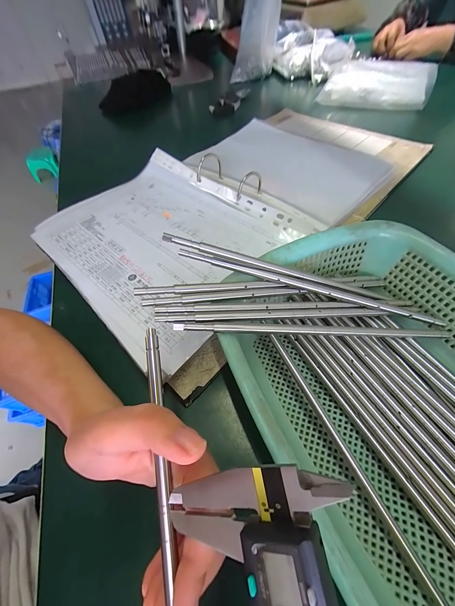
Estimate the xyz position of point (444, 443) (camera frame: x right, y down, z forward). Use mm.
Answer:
(155, 100, 170)

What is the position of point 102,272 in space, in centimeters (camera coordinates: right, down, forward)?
(-14.9, -3.6, 28.4)

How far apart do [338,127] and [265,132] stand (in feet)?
0.553

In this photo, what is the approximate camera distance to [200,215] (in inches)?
13.32

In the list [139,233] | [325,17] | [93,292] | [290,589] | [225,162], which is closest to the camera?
[290,589]

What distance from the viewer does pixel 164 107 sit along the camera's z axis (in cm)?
69.2

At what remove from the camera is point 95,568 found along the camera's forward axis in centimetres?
30.2

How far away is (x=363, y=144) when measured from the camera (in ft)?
1.512

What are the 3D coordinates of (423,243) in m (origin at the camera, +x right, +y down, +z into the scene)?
(0.182, -0.055, 0.221)

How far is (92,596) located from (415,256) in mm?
527

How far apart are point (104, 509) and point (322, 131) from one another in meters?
0.783

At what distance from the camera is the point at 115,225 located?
33.2 cm

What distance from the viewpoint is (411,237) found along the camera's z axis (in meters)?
0.227

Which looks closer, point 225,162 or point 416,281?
point 416,281

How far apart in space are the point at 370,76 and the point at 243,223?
0.523 metres

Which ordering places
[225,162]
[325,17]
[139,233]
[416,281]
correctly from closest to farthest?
[416,281]
[139,233]
[225,162]
[325,17]

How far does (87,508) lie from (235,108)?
0.855 m

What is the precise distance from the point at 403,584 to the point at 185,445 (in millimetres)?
176

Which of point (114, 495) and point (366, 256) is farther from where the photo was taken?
point (114, 495)

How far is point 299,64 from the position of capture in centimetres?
67.8

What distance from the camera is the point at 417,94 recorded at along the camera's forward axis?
50.9 centimetres

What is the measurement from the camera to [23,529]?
0.246m

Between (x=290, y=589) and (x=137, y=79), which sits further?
(x=137, y=79)
